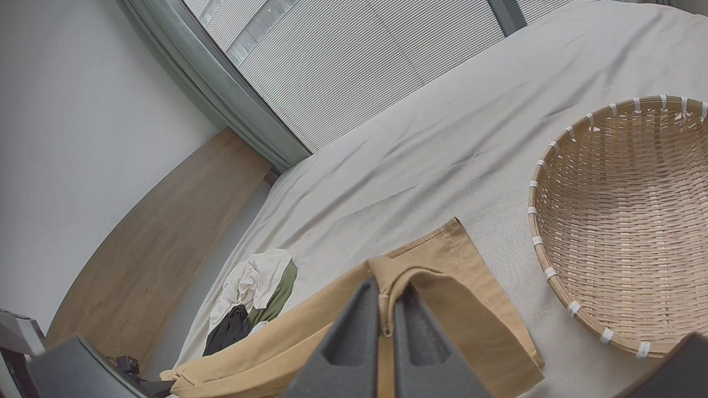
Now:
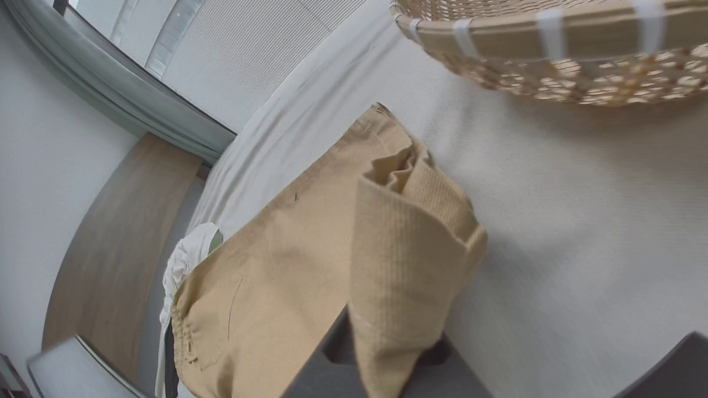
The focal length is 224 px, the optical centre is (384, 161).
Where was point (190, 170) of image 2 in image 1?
[259, 172]
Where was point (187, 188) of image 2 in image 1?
[253, 189]
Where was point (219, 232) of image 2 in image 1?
[293, 264]
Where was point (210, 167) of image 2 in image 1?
[278, 176]
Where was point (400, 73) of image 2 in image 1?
[503, 210]
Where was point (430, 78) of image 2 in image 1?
[529, 235]
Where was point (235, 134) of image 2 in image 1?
[309, 152]
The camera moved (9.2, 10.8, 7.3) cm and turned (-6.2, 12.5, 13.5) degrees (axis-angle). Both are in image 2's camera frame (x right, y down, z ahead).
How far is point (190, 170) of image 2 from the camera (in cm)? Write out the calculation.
In image 1: (259, 172)
Lens distortion: too large to triangulate
Estimated depth ~ 103.8 cm
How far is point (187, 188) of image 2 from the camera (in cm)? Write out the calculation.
In image 1: (253, 189)
Lens distortion: too large to triangulate
Estimated depth ~ 97.4 cm
